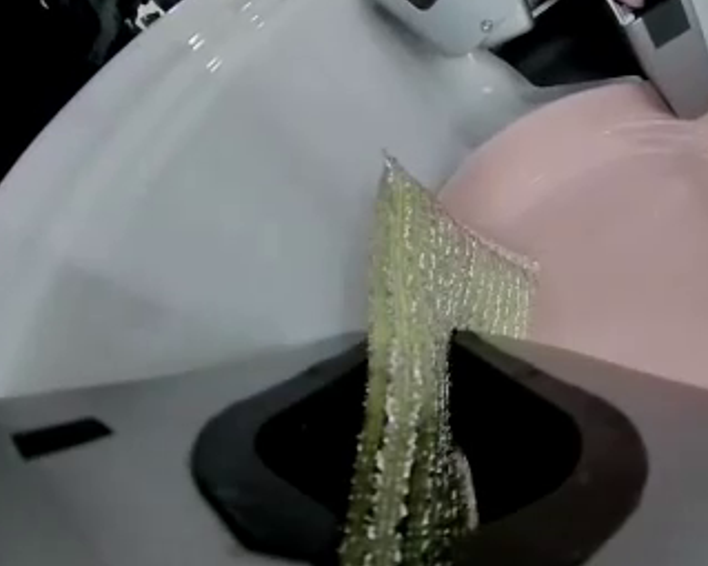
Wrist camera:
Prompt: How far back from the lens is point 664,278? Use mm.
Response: 118 mm

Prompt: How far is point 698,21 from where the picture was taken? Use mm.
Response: 56 mm

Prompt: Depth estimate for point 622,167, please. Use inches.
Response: 4.9 in

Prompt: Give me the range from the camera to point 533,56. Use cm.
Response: 12.3 cm

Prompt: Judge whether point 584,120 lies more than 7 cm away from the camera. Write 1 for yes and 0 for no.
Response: 1

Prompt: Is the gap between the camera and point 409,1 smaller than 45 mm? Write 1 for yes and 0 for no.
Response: 0

